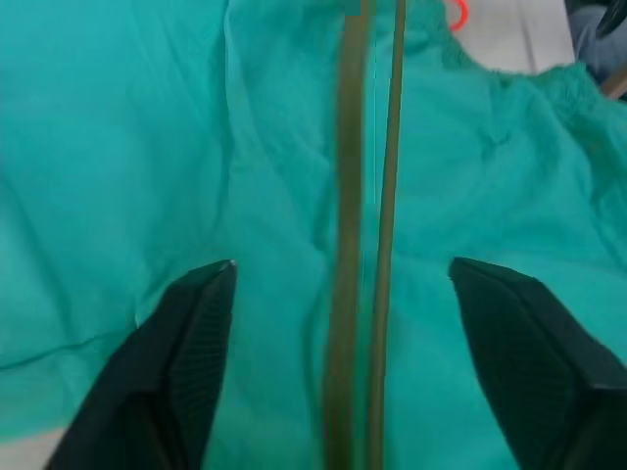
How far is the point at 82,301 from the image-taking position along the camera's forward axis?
0.432 ft

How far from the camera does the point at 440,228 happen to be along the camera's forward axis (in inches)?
6.82

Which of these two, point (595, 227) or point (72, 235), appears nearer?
point (72, 235)

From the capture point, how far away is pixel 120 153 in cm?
15.6

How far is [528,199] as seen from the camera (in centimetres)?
19.5

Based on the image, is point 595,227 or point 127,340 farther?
point 595,227

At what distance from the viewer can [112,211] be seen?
0.145 metres

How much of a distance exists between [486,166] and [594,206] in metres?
0.071

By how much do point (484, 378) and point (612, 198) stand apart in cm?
19.1

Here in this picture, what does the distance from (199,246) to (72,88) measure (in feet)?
0.290

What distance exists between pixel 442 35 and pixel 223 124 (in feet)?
0.489

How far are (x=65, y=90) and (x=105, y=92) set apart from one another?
15mm

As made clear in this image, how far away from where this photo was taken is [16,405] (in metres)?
0.119

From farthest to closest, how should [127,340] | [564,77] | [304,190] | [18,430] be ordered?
[564,77] → [304,190] → [18,430] → [127,340]

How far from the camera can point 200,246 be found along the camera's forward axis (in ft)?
0.492

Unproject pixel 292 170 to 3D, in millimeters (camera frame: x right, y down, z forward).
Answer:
(-9, -28, 165)

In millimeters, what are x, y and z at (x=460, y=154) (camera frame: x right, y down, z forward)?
(74, -42, 195)

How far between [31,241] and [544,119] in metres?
0.249

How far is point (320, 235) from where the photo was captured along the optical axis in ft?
0.509

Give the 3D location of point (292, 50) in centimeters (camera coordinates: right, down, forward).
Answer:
(-1.1, -9.7, 20.0)

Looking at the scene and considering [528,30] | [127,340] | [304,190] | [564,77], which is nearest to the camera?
[127,340]

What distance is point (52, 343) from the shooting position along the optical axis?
12.6 cm

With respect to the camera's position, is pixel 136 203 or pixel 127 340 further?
pixel 136 203
